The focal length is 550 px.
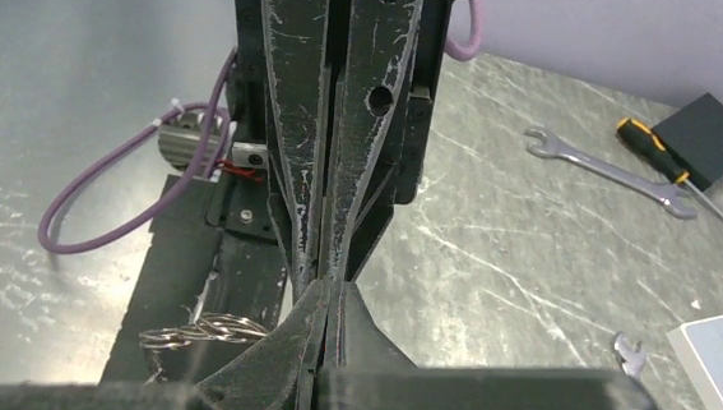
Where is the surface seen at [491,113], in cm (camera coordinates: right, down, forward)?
(15.9, -11.2, 68.4)

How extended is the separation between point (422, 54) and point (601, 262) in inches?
18.26

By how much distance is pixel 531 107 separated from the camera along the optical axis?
0.71m

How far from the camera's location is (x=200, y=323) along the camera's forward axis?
43.2 centimetres

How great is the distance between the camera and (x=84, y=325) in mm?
424

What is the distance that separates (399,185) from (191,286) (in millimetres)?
293

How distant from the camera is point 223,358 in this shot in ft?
1.42

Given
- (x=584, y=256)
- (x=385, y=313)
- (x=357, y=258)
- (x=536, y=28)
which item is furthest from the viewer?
(x=536, y=28)

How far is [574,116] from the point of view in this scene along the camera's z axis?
0.72 metres

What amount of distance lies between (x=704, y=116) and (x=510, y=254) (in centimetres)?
39.3

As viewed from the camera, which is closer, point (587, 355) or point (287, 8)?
point (287, 8)

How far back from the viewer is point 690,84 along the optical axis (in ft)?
2.60

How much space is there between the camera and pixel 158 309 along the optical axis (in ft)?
1.45

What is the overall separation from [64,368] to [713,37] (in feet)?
2.72

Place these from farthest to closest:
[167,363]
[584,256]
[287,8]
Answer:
1. [584,256]
2. [167,363]
3. [287,8]

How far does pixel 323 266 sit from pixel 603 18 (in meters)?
0.69

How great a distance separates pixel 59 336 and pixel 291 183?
33.7 cm

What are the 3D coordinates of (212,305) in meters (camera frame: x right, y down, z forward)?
(-0.124, 0.084, 0.457)

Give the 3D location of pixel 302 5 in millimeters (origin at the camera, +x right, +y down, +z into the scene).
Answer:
(-18, -60, 169)

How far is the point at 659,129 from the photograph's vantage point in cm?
70.3

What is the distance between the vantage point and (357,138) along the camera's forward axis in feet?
0.57

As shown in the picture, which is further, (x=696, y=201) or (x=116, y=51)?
(x=696, y=201)

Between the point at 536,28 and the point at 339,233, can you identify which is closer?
the point at 339,233
